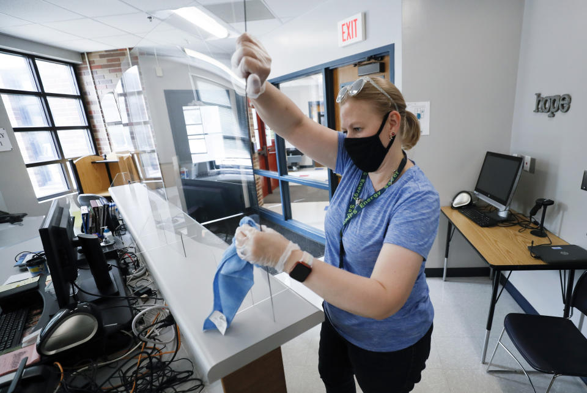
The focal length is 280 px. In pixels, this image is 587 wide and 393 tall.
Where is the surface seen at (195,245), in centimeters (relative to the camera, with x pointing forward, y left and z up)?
(104, 37, -19)

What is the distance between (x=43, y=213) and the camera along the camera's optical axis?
13.1 feet

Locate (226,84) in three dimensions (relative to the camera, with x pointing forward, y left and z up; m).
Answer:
(0.74, 0.18, 0.30)

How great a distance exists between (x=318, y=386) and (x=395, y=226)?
140 cm

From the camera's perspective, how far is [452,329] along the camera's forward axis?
77.7 inches

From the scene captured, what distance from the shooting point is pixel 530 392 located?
1499 millimetres

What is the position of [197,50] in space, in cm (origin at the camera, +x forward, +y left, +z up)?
(72, 25, 38)

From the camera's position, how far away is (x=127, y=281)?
1.48 meters

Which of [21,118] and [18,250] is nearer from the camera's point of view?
[18,250]

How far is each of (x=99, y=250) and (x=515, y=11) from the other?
9.98 ft

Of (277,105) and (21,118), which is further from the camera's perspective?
(21,118)

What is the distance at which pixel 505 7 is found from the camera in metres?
2.01

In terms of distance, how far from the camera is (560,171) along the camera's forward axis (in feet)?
5.65

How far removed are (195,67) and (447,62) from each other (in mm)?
2170

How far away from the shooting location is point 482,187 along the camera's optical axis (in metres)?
2.22

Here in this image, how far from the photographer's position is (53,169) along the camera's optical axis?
4414 millimetres

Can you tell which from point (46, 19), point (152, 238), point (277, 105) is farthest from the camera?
point (46, 19)

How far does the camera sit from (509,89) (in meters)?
2.14

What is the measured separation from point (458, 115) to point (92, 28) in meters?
4.18

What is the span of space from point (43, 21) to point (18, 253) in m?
2.76

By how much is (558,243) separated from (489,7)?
67.7 inches

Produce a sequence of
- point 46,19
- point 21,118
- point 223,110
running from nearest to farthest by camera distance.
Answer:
point 223,110
point 46,19
point 21,118

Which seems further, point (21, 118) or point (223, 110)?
point (21, 118)
